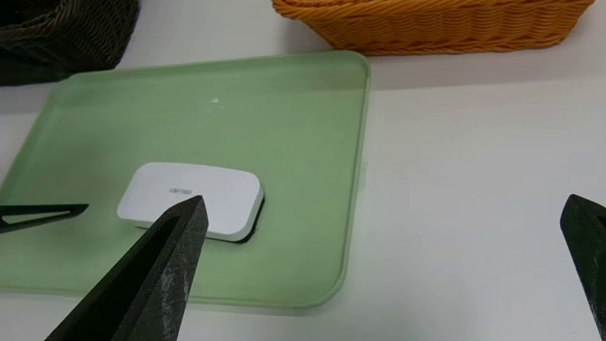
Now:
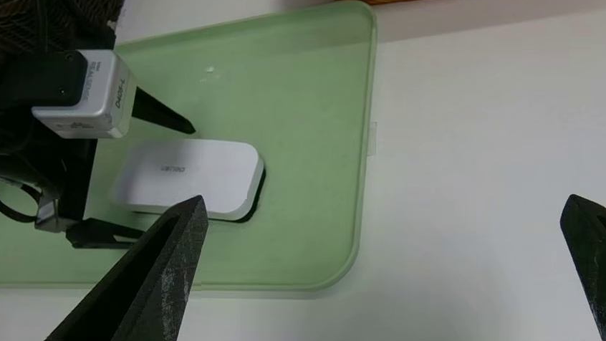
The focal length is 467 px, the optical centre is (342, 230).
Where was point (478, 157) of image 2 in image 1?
[455, 198]
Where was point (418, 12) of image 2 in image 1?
[408, 66]
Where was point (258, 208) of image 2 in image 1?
[256, 232]
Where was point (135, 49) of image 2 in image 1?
[144, 75]
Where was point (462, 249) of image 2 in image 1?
[437, 279]
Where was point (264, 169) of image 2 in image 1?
[264, 196]
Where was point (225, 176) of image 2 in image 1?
[228, 199]
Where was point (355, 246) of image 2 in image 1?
[343, 271]
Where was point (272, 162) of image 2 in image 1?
[271, 191]
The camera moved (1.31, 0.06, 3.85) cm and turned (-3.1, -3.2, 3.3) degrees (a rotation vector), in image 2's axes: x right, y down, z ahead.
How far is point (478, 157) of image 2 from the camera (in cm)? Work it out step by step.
In image 1: (455, 198)
Lens distortion: small
Without the rotation = (455, 198) rotated by (3.1, 3.2, -3.3) degrees = (481, 164)
Shift in y = 164 - 157 = 7 px, too small to triangulate
Depth by eye ≈ 32.6 cm
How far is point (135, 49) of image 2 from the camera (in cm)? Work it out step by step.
In image 1: (144, 75)
Lens distortion: small
Without the rotation = (144, 75) rotated by (3.1, 3.2, -3.3) degrees = (162, 61)
Shift in x = 162 - 135 = 27 px
Pixels from centre = 162 - 342 = -180 px
Depth = (focal length * move right - pixels from centre * move ahead) / shift = (467 * 1.31 - (-180) * 3.85) / 27 = (611.77 - (-693)) / 27 = 1304.77 / 27 = 48.3 cm
